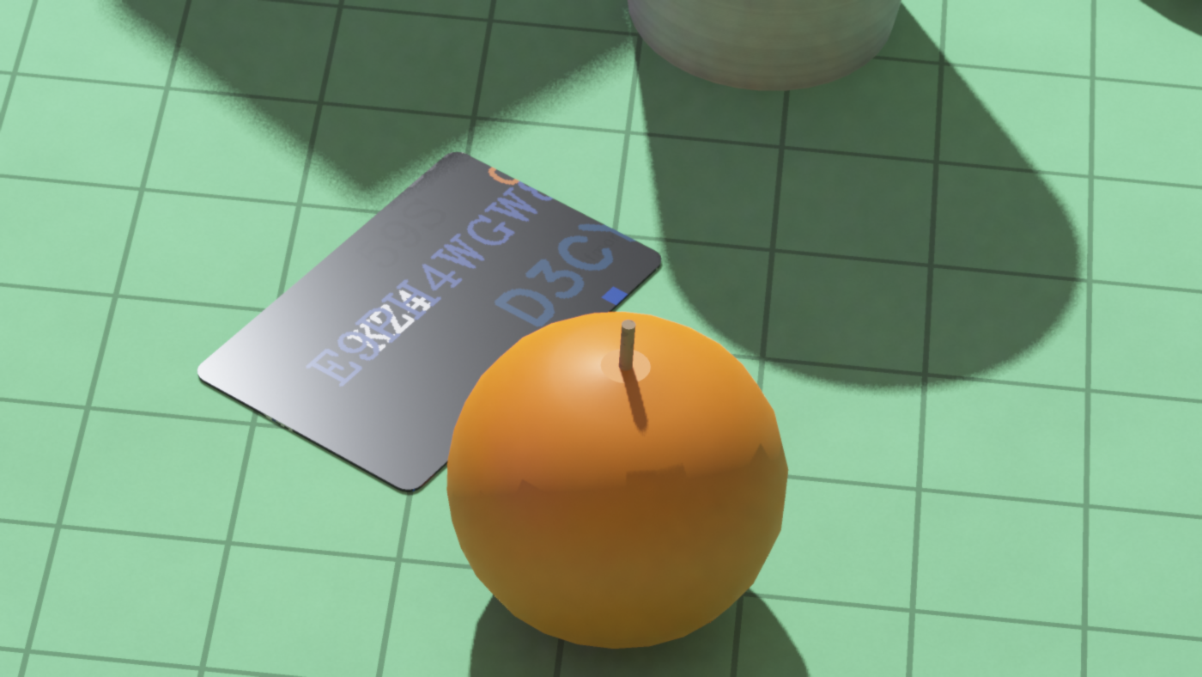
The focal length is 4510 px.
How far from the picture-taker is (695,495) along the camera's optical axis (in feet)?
2.62

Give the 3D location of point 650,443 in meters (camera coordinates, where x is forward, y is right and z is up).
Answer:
(0.798, 0.009, -0.019)

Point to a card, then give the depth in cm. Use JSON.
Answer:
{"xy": [422, 315], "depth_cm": 89.7}

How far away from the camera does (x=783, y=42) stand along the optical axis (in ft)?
3.09

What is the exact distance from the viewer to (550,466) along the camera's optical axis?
2.622ft

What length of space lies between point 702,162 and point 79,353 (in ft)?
0.46

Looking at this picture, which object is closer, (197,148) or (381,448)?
(381,448)

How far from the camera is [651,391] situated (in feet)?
2.64

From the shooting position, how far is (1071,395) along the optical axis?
2.924 ft

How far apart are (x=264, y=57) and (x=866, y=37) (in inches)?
5.02

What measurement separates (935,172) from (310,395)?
146 mm

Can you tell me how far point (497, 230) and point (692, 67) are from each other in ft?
0.22

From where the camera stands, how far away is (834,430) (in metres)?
0.88

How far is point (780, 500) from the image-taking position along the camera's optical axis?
32.20 inches

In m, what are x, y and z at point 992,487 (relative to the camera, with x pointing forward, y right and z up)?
(0.871, 0.076, -0.029)

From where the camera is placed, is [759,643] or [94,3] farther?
[94,3]

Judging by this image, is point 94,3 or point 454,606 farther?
point 94,3

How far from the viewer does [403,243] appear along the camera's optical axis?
913 mm
